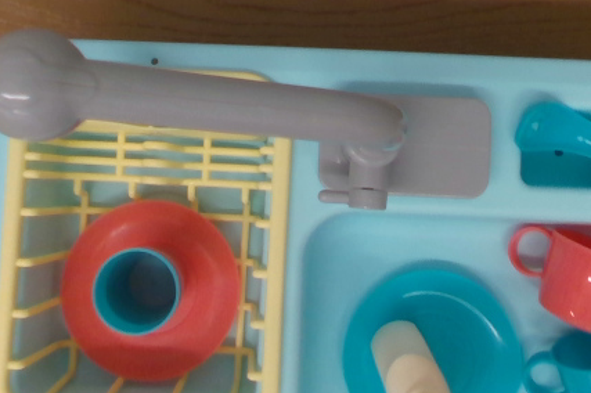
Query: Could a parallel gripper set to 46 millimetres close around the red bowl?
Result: nope
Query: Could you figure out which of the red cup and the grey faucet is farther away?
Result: That's the red cup.
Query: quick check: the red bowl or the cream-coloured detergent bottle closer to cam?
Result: Closer: the cream-coloured detergent bottle
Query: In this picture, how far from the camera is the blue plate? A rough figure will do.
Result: Roughly 473 millimetres.
